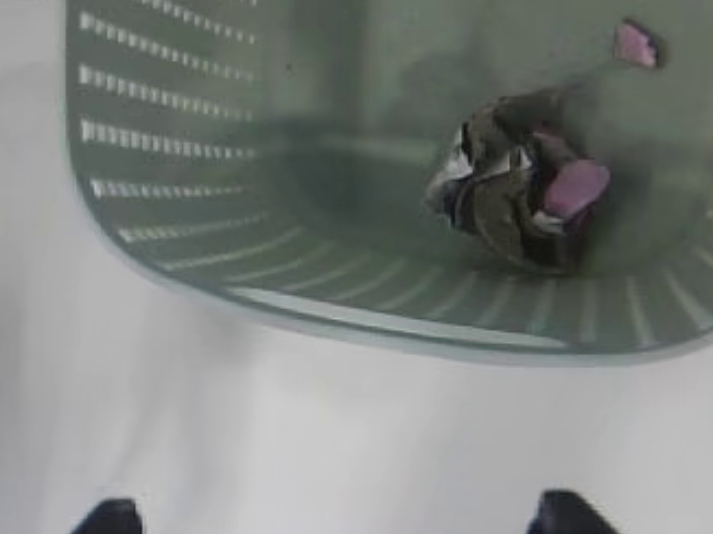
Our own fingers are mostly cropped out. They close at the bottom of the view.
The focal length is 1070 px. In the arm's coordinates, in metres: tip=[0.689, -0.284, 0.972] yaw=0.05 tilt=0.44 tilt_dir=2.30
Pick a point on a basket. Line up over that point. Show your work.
Basket: pixel (276, 57)
Going straight down, the gripper lands at: (496, 339)
Gap right in the picture ≈ -0.062 m
Gap up in the picture ≈ 0.077 m
Picture right, in the arm's axes = (cos(yaw), sin(yaw)) = (cos(0.05), sin(0.05)) = (0.999, 0.050)
Picture up, in the arm's axes = (-sin(yaw), cos(yaw)) = (-0.050, 0.999)
Move = gap right · picture right + gap up · picture up = -0.062 · (0.999, 0.050) + 0.077 · (-0.050, 0.999) = (-0.066, 0.074) m
Goal = tip + move = (0.689, -0.284) + (-0.066, 0.074) = (0.623, -0.210) m
Length of the move = √((-0.066)² + 0.074²) = 0.099 m
Lined up before moving (within 0.02 m)? 0.099 ≥ 0.02, so no
